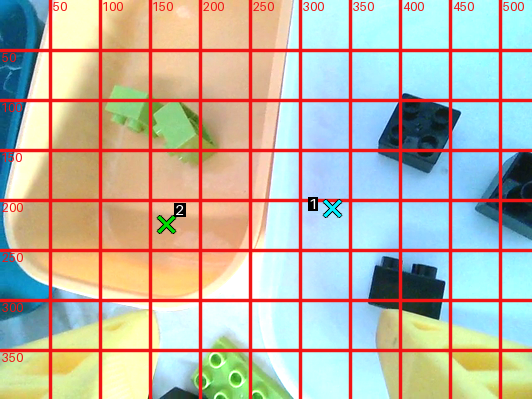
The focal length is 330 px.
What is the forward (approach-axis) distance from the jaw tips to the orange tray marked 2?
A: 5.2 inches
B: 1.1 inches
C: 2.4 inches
A: 5.2 inches
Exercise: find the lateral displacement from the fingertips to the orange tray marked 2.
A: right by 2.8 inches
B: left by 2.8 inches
B: left by 2.8 inches
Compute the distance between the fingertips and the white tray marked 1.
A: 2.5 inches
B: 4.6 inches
B: 4.6 inches
